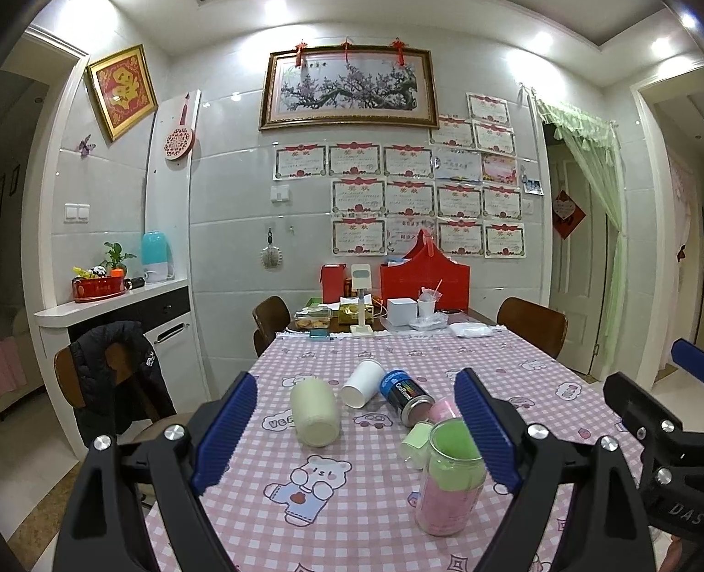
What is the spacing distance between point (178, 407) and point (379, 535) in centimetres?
141.1

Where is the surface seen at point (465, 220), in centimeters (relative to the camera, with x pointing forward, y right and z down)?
(139.9, 60.4, -35.6)

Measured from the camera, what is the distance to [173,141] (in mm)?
1258

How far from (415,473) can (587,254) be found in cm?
232.8

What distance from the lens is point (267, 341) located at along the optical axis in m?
0.913

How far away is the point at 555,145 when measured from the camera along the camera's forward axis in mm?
1785

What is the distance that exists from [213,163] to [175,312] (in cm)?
85.4

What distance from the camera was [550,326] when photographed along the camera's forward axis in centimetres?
83.9

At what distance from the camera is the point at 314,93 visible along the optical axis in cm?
129.3

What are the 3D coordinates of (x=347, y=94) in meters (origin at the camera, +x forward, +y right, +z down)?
(1.294, -0.029, -1.052)

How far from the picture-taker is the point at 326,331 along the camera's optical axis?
3.073 ft

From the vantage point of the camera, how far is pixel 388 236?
141.9cm

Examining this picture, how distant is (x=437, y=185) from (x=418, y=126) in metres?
0.347

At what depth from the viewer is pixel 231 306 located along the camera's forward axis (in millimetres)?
1476

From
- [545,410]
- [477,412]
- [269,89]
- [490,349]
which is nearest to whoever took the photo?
[477,412]

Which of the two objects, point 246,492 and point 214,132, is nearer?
point 246,492

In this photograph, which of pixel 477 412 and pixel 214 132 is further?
pixel 214 132
